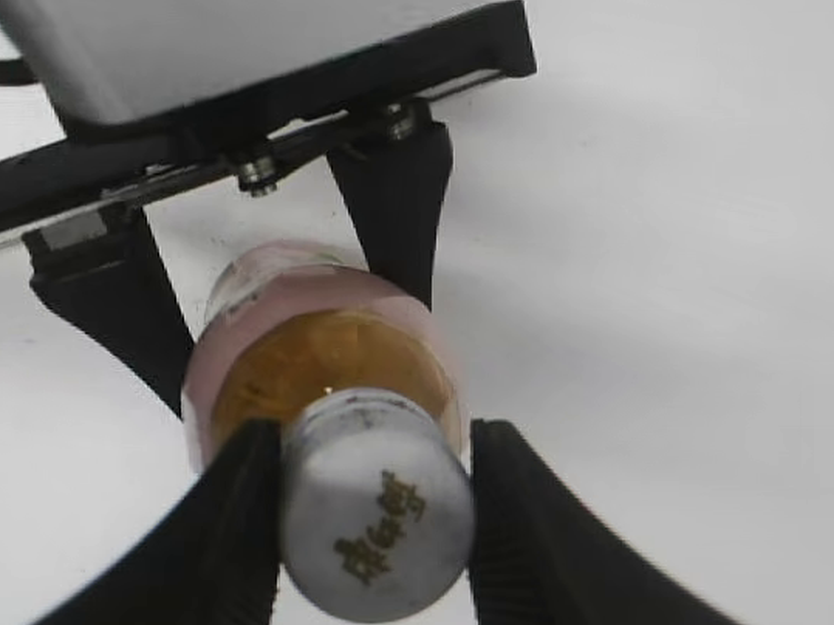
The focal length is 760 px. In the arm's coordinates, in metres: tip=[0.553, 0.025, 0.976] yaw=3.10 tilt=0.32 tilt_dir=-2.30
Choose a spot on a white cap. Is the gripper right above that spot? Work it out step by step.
White cap: pixel (378, 523)
Spot straight below the gripper: (378, 480)
Offset right in the picture ≈ -0.002 m
Offset up in the picture ≈ -0.002 m
Picture right, in the arm's axes = (cos(yaw), sin(yaw)) = (cos(3.10), sin(3.10)) = (-0.999, 0.042)
Picture up, in the arm's axes = (-sin(yaw), cos(yaw)) = (-0.042, -0.999)
Move = offset right × picture right + offset up × picture up = -0.002 × (-0.999, 0.042) + (-0.002) × (-0.042, -0.999) = (0.002, 0.002) m
New position = tip + move = (0.553, 0.025) + (0.002, 0.002) = (0.555, 0.027) m
Distance to move = √(0.002² + 0.002²) = 0.003 m
Lined up (within 0.02 m)? 0.003 < 0.02, so yes
